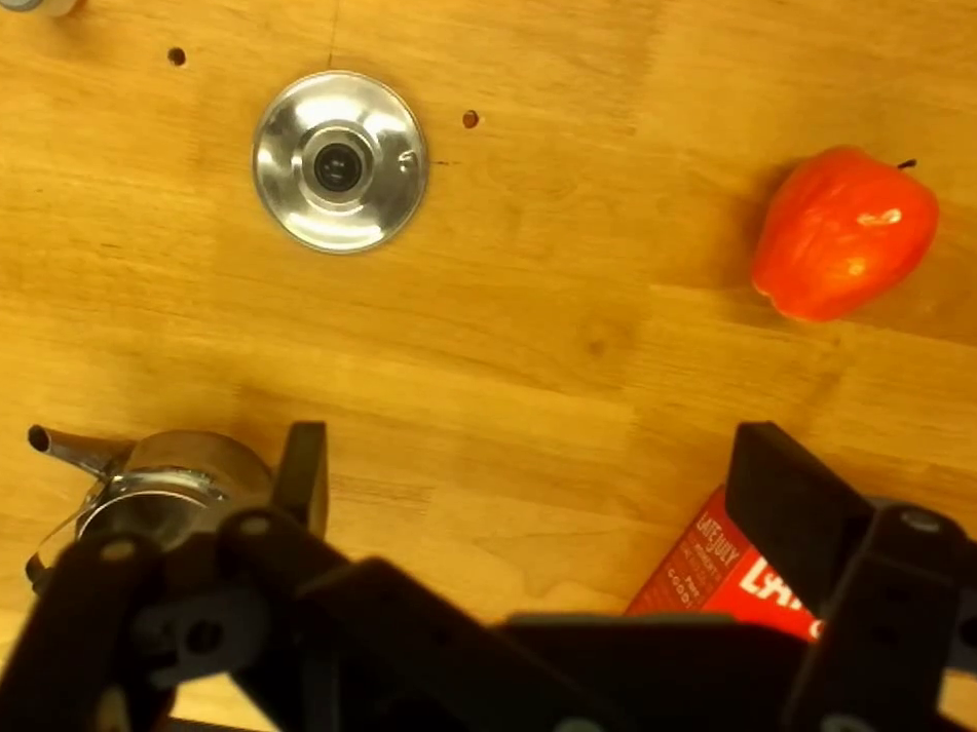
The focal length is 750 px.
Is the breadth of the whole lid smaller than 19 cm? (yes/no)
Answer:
yes
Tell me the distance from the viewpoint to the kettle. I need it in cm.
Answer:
Depth: 42.4 cm.
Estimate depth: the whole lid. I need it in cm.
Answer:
The camera is 40.7 cm from the whole lid.
